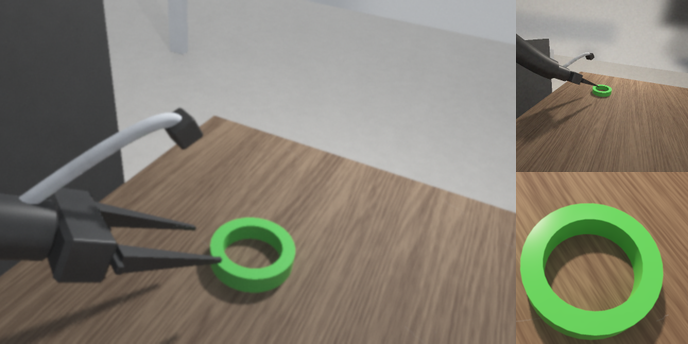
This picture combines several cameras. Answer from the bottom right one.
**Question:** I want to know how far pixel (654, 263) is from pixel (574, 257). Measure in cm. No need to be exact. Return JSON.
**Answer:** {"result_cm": 7}

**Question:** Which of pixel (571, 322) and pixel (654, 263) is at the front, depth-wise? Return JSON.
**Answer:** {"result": "pixel (571, 322)"}

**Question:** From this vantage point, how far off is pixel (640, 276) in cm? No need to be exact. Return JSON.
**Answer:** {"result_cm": 19}

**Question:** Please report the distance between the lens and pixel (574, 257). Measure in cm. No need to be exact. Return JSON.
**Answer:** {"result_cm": 21}

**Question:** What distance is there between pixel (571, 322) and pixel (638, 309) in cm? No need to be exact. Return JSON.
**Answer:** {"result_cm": 5}

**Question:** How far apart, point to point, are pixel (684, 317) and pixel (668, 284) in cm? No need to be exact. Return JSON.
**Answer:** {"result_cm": 3}

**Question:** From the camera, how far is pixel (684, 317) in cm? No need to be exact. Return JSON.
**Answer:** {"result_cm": 20}

